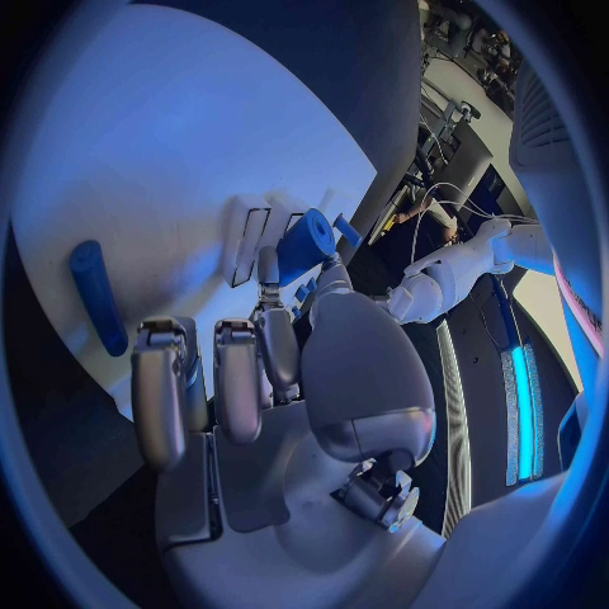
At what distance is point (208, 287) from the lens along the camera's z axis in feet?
0.379

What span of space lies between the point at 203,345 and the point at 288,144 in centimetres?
16.0

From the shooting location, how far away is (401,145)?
262 millimetres

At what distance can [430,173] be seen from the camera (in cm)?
52.1

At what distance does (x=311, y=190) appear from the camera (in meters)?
0.140

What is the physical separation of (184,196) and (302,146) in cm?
7.9

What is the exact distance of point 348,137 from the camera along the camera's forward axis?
0.413 feet

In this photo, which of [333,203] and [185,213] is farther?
[333,203]

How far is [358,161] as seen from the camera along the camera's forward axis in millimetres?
171

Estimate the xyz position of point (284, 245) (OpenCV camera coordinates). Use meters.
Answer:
(-0.010, -0.032, 0.116)

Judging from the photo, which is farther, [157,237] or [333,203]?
[333,203]

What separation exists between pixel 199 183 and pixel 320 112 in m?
0.085

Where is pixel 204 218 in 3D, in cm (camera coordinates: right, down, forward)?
(-5.1, -3.6, 7.9)

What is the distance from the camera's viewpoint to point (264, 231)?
110 mm

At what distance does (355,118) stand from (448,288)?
350mm

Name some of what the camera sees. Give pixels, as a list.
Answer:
- blue cylinder (306, 245)

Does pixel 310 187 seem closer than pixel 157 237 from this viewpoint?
No

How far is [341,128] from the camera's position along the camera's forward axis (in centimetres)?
11.1
